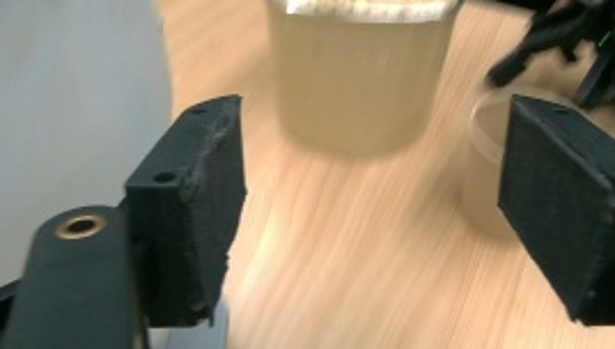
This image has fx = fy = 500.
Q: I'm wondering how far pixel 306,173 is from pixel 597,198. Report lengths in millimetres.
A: 314 mm
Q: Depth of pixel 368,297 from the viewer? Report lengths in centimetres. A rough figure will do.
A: 31 cm
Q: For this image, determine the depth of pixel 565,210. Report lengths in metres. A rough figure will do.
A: 0.08 m
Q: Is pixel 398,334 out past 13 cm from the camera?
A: yes
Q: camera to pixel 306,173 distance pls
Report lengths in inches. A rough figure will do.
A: 15 in
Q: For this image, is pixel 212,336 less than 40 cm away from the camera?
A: yes
